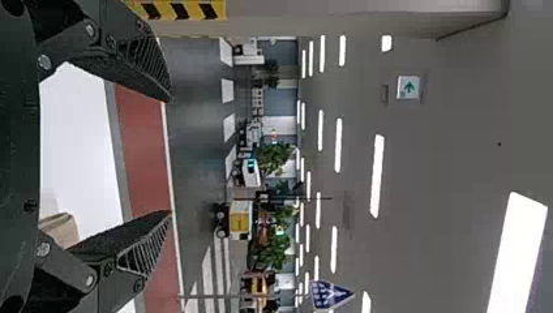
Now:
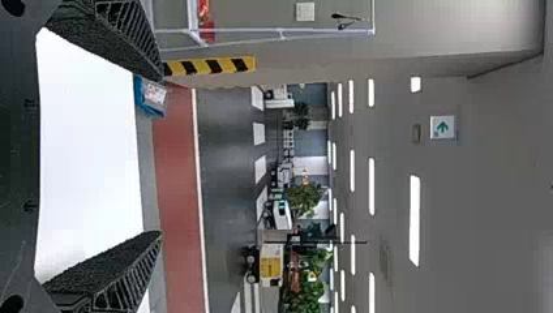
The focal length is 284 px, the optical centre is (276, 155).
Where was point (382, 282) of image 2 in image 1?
[345, 234]
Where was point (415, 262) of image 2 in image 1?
[375, 215]
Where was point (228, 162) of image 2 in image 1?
[197, 119]
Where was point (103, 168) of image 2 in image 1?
[71, 106]
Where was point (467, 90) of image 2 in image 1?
[435, 51]
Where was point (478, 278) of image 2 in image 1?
[428, 226]
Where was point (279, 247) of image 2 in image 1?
[248, 203]
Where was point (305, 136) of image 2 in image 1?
[275, 95]
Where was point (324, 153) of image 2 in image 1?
[293, 112]
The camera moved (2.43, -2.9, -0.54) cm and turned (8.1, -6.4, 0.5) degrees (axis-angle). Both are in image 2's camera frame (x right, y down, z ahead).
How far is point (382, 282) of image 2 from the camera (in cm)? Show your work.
Match in image 1: (345, 234)
Lens distortion: small
Corrected for the turn = (345, 234) rotated by (-8.1, 6.4, -0.5) degrees = (385, 282)
Disparity in x = 385 − 382 = 3 px, too small to triangulate
Depth by eye ≈ 568.8 cm
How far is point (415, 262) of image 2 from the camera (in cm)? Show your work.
Match in image 1: (375, 215)
Lens distortion: small
Corrected for the turn = (375, 215) rotated by (-8.1, 6.4, -0.5) degrees = (418, 262)
Disparity in x = 418 − 415 = 3 px, too small to triangulate
Depth by eye ≈ 396.8 cm
